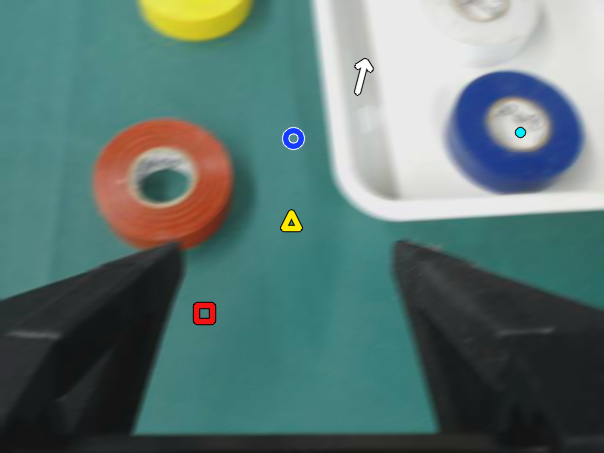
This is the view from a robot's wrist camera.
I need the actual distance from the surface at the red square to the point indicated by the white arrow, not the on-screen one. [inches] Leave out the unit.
7.4

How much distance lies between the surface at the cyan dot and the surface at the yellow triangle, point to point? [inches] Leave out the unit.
5.7

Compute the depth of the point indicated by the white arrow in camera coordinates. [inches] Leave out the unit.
15.1

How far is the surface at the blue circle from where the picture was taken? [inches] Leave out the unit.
14.1

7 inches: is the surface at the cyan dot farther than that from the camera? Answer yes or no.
Yes

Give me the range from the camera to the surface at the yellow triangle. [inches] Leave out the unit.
13.3

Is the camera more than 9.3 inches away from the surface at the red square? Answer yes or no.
Yes

